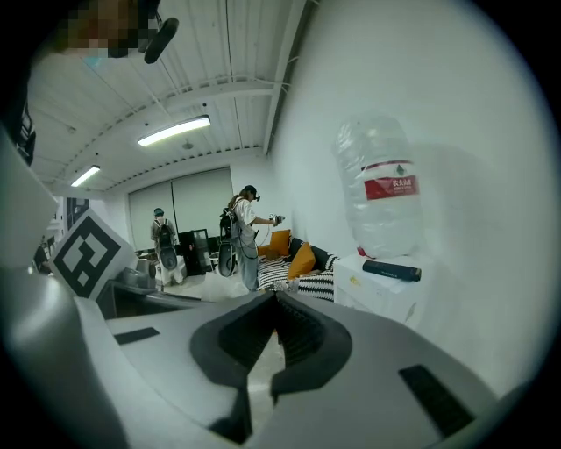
camera proximity the surface at [242, 136] vs the sofa at [315, 285]	sofa at [315, 285]
point-to-point distance the surface at [242, 136]–the sofa at [315, 285] (meters)	3.00
the surface at [216, 204] camera range (meters)	3.10
line length the surface at [279, 141] to the surface at [216, 204] (meters)	2.09
estimated 3D distance, the surface at [280, 172] to the surface at [325, 271] (meters)	2.01
measured depth of the surface at [378, 141] (meters)	0.29
distant one of the surface at [279, 141], the surface at [272, 138]	surface at [272, 138]
